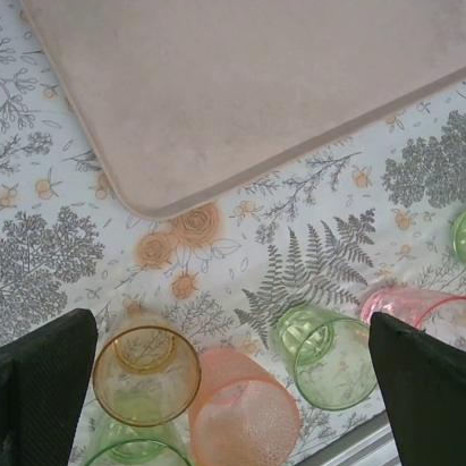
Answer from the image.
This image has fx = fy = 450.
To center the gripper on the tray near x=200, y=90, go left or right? left
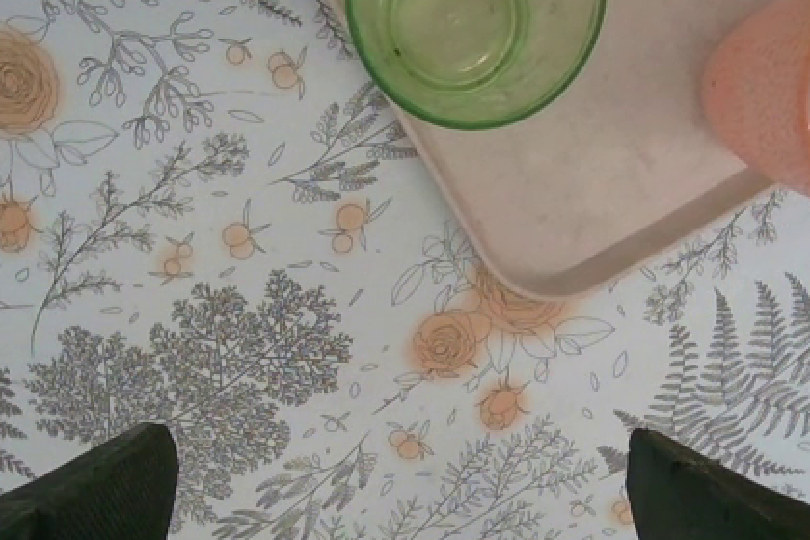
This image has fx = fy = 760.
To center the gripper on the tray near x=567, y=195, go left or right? right
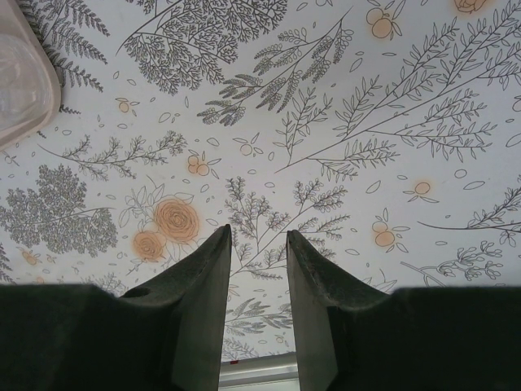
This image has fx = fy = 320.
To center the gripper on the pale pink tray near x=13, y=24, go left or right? left
